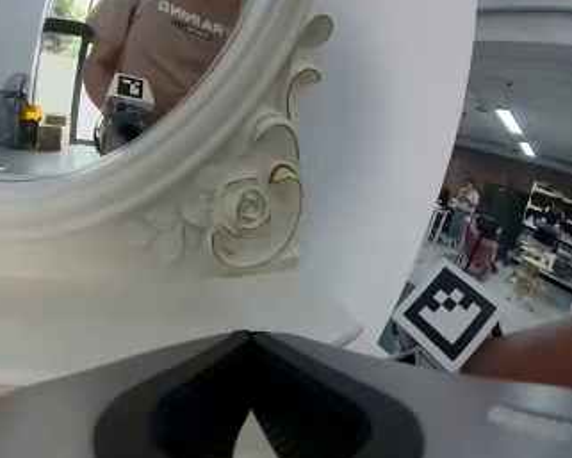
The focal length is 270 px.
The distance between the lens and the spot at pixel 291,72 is 25.6 cm.
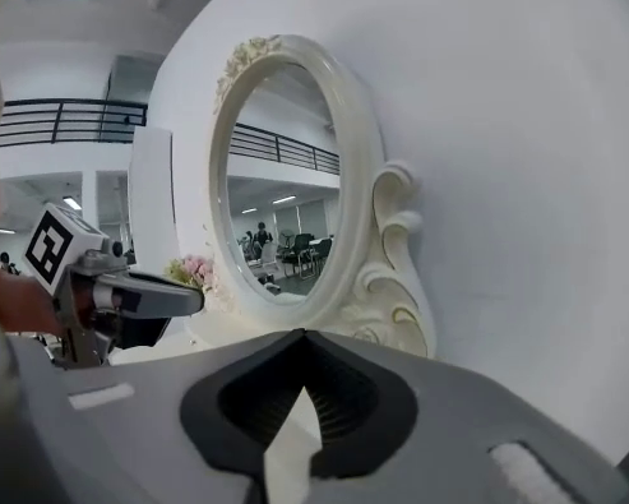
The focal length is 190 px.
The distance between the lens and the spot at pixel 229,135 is 48.3 cm.
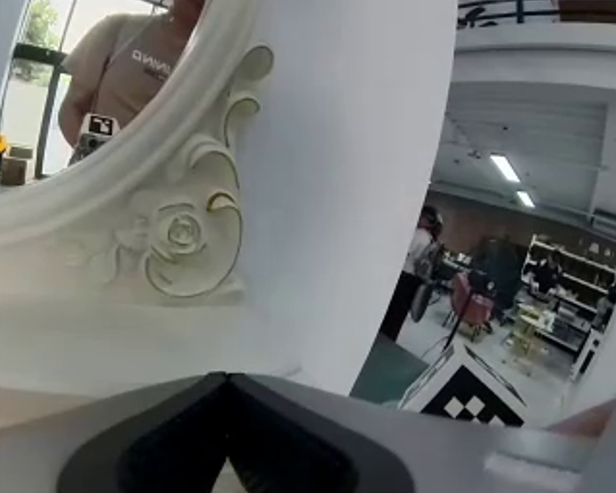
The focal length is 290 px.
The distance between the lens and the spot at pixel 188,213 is 28.9 cm.
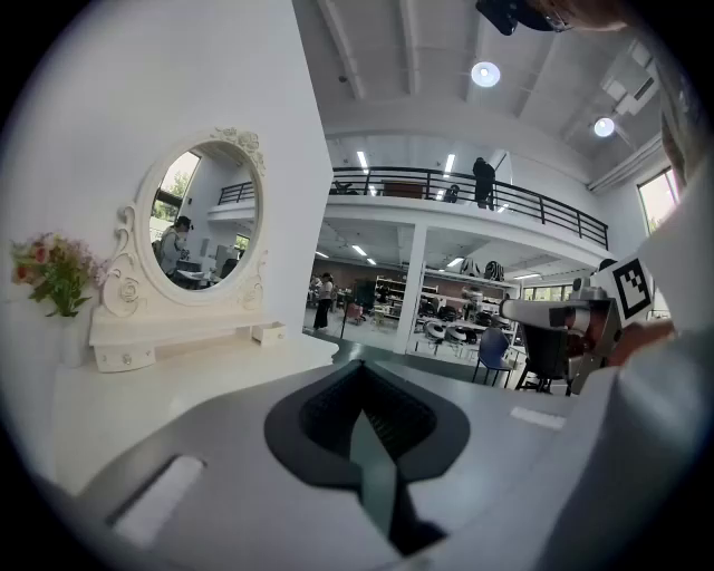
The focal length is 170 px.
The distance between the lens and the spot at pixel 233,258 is 62.2 cm.
